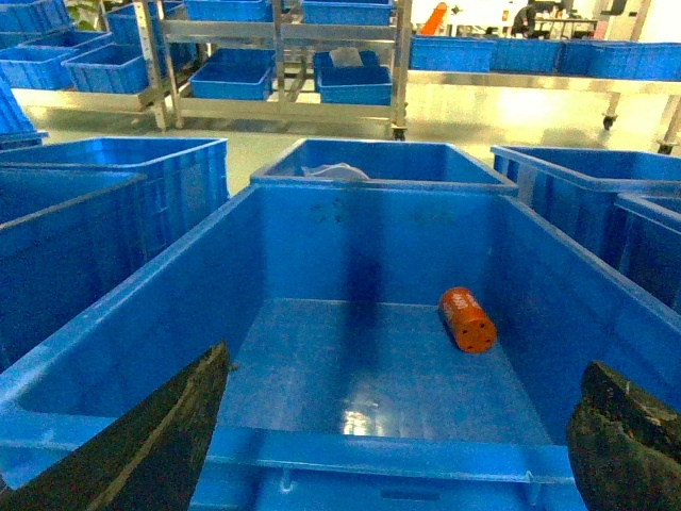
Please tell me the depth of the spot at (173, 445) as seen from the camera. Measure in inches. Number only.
3.0
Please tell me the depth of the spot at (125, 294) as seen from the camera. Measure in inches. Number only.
9.5
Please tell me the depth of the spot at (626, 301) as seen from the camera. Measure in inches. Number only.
10.5
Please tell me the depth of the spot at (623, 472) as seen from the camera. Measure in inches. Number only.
3.1
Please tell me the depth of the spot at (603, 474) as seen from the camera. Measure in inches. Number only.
3.3
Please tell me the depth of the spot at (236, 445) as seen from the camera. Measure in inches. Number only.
6.0
